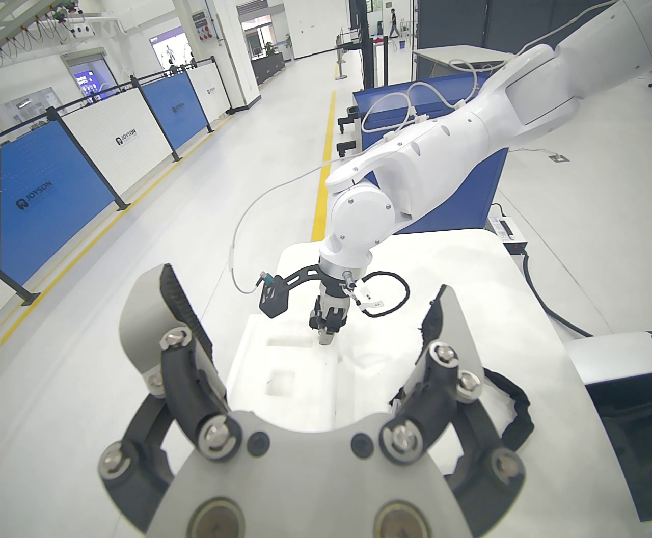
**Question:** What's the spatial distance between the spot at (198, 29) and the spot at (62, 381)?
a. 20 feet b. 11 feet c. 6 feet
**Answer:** a

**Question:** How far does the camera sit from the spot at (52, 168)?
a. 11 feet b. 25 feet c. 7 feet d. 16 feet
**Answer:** c

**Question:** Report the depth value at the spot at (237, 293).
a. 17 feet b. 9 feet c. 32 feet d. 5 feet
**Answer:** d

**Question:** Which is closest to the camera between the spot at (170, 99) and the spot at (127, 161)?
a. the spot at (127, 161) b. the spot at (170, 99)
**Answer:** a

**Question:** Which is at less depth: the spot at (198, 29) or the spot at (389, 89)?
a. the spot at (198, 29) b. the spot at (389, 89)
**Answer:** b

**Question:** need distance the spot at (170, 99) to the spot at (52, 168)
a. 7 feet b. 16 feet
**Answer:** a

